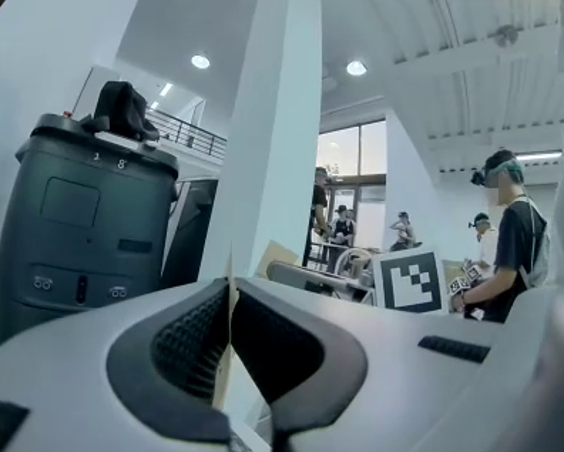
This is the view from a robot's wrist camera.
[request] How far would I have to move to get from the dark grey bin near (87, 228) to the point at (332, 198) in a straight line? Answer "skip" if you can't see it.
[reply] About 257.8in.
